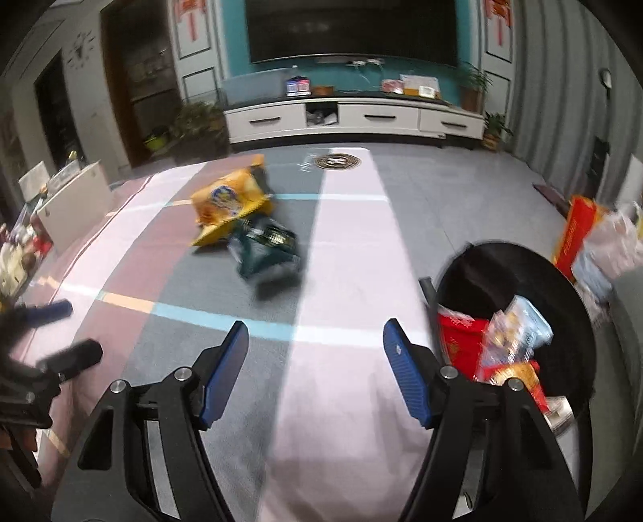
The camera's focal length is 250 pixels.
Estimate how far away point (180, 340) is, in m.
0.185
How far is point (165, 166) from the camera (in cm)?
193.6
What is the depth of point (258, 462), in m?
0.116
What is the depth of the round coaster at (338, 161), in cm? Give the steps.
Physical span ≈ 8.5 cm
Opposite edges: (313, 161), (360, 161)
Span in the image = 360 - 313 = 47 px
Depth = focal length · physical span / span in the image = 250 · 8.5 / 47 = 45.2 cm
